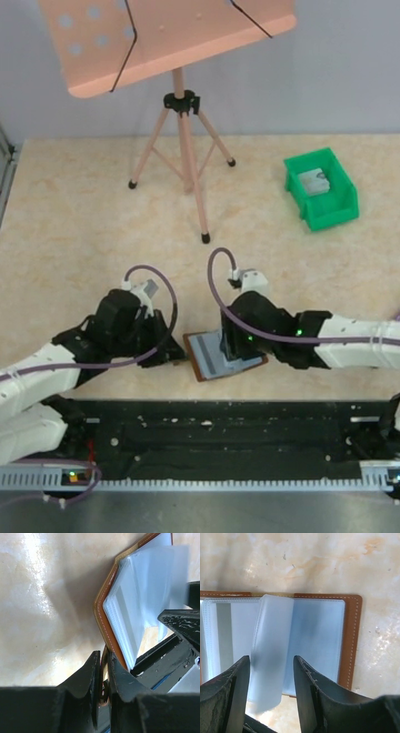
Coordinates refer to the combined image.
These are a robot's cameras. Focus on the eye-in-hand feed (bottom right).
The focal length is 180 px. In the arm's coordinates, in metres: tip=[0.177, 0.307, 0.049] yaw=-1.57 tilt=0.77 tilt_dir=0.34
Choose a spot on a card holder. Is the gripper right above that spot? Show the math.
Card holder: at (349, 637)
Going straight down, the gripper lands at: (274, 656)
Error right in the image ≈ 0.061 m
Error up in the image ≈ 0.015 m
Image right, in the arm's axes = (cos(yaw), sin(yaw)) = (cos(-1.57), sin(-1.57)) = (0.001, -1.000)
Image up, in the arm's axes = (-sin(yaw), cos(yaw)) = (1.000, 0.001)
Move = error right × image right + error up × image up = 0.061 × (0.001, -1.000) + 0.015 × (1.000, 0.001) = (0.015, -0.061) m
Goal = tip + move = (0.177, 0.307) + (0.015, -0.061) = (0.192, 0.246) m
Distance to move = √(0.015² + (-0.061)²) = 0.063 m
Lined up (within 0.02 m)? 0.063 ≥ 0.02, so no
